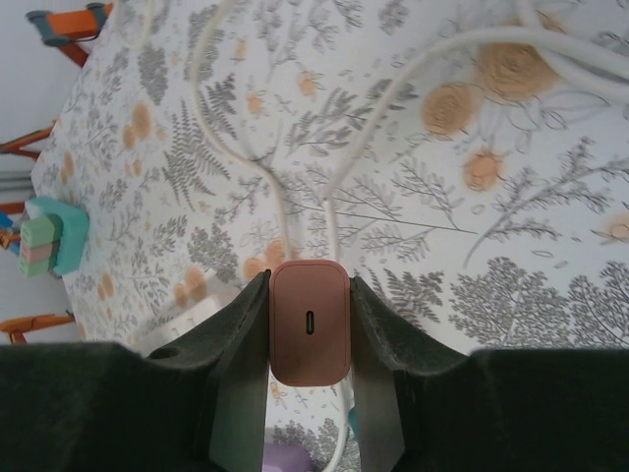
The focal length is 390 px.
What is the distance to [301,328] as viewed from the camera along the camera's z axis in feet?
0.401

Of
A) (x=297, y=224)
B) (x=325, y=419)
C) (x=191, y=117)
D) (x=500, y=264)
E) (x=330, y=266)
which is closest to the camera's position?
(x=330, y=266)

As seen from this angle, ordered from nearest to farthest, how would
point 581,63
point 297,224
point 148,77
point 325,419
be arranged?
point 581,63
point 297,224
point 325,419
point 148,77

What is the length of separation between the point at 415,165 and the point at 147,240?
37.0 centimetres

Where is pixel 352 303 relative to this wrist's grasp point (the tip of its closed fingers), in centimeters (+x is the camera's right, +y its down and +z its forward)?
(1.3, 0.2, -3.2)

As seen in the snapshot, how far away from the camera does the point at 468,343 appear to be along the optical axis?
0.230m

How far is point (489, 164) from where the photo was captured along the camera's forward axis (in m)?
0.203

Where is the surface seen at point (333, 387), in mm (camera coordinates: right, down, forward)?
(14, 124, 311)

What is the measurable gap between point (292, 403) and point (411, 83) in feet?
0.936

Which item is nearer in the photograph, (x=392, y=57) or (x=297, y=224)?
(x=392, y=57)

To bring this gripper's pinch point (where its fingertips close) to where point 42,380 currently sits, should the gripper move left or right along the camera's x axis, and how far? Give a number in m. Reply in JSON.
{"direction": "left", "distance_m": 0.022}

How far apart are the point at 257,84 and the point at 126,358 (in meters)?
0.300

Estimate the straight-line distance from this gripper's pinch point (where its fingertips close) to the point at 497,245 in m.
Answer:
0.117

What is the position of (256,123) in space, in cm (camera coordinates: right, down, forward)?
(-4.9, -9.0, 31.4)

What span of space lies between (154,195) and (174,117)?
10.2 cm

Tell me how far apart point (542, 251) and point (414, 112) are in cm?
10.3

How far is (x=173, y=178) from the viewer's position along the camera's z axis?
1.351 ft

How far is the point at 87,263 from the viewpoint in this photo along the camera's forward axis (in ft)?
2.100

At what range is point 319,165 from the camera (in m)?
0.279

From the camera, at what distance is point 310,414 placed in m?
0.338

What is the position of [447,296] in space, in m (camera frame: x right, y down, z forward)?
(0.079, 0.037, 0.233)

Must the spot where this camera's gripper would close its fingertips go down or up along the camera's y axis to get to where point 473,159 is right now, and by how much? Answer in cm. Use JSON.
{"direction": "up", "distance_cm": 6.0}

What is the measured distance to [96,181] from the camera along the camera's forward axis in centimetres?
55.2

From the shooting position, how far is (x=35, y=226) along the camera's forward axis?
557 mm

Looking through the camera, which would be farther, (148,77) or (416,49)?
(148,77)

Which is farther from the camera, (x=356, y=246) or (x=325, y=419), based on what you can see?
(x=325, y=419)

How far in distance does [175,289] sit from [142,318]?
11.9 cm
